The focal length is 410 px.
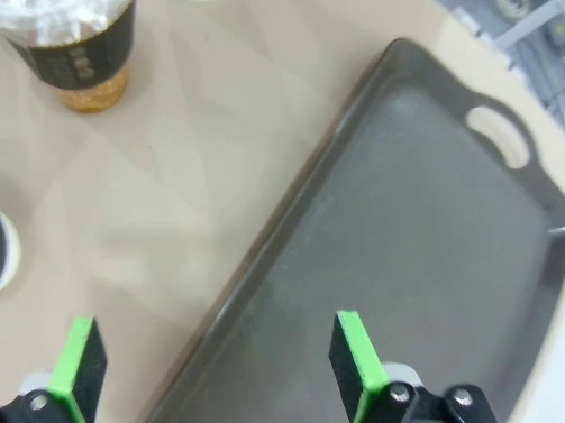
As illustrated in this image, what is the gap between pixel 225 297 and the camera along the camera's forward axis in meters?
0.270

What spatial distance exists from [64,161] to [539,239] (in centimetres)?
44.6

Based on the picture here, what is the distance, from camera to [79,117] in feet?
0.832

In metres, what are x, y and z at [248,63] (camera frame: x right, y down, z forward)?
(-0.025, -0.113, 0.295)

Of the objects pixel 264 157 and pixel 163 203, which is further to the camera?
pixel 264 157

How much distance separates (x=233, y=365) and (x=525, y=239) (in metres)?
0.309

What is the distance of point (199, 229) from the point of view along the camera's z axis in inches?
10.65

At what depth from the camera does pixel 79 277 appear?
0.243 meters

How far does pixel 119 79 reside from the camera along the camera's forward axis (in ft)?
0.758

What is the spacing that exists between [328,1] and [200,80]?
5.60 inches

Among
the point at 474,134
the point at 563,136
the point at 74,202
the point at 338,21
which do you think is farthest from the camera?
the point at 563,136

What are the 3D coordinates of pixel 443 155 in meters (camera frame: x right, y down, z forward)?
(0.142, -0.049, 0.338)

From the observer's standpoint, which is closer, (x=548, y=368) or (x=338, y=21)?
(x=338, y=21)

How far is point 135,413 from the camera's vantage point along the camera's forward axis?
24.2 cm

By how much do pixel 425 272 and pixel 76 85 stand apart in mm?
287

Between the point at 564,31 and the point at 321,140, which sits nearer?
the point at 321,140

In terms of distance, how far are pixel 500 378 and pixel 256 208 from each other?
28.9cm

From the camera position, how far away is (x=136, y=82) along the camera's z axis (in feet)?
0.879

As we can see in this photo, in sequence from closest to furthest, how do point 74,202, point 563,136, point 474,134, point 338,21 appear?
1. point 74,202
2. point 338,21
3. point 474,134
4. point 563,136

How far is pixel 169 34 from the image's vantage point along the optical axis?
0.916ft

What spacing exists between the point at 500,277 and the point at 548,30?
8.199 ft

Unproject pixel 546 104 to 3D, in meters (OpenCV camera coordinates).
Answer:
(1.457, -0.569, 1.850)

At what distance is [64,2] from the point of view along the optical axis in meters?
0.118
